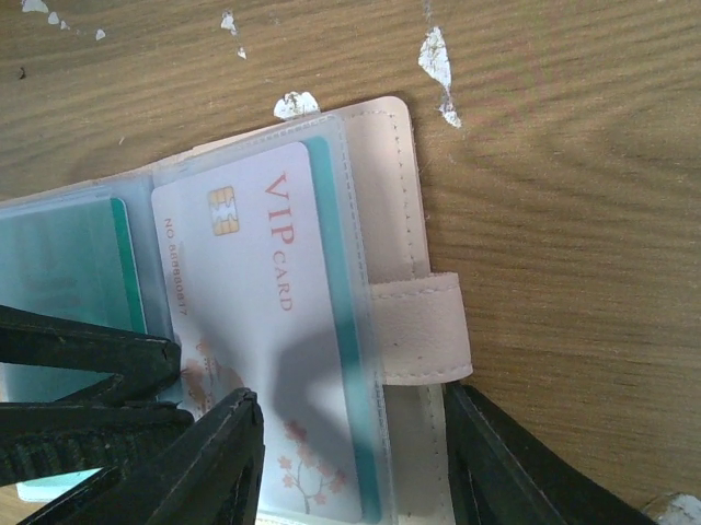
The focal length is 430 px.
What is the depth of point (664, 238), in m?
0.080
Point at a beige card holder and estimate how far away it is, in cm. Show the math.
Pixel: (417, 303)
Endpoints: (374, 317), (461, 303)
Size in the image = sqrt((461 - 374)^2 + (317 - 303)^2) = 88 px
True size ≈ 1.8 cm
Depth = focal length * true size / size in the image = 430 * 1.8 / 88 = 8.8 cm
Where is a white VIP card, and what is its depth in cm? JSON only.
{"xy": [237, 223], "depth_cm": 10.2}
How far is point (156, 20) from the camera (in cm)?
12.4
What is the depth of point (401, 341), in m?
0.089
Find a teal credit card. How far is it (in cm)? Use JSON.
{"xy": [67, 259], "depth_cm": 12.7}
